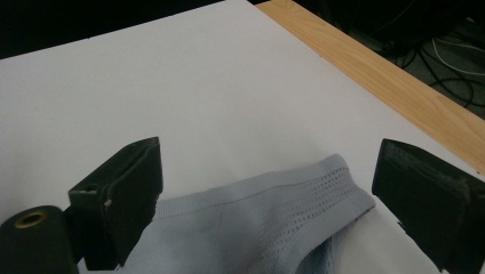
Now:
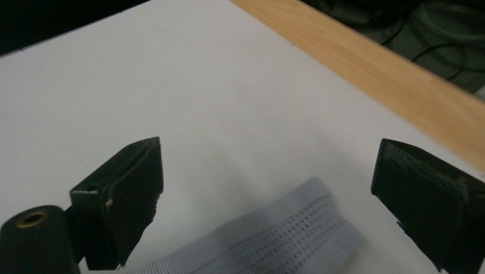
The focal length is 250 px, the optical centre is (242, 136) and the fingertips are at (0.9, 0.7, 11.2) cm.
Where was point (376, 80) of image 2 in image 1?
[390, 93]
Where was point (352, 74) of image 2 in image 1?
[369, 86]
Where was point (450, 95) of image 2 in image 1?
[452, 111]
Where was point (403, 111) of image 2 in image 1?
[411, 120]
